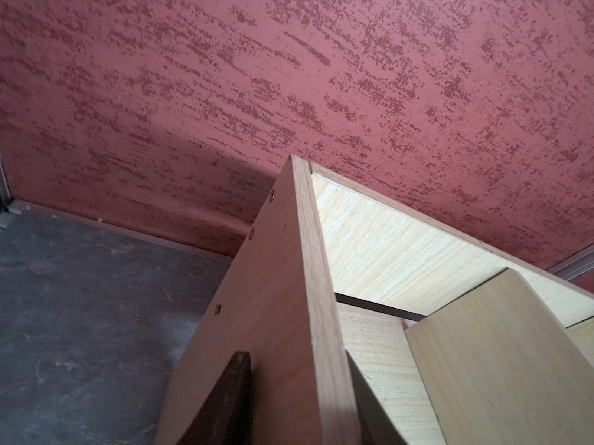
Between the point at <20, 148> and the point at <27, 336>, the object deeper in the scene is the point at <20, 148>.
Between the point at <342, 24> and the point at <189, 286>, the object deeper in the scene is the point at <189, 286>.
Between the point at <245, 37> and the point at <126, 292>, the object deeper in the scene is the point at <126, 292>.
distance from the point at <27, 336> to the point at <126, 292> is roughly 11.1 centimeters
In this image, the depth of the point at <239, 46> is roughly 29.8 centimeters.
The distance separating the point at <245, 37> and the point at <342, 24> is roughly 11.4 centimeters.
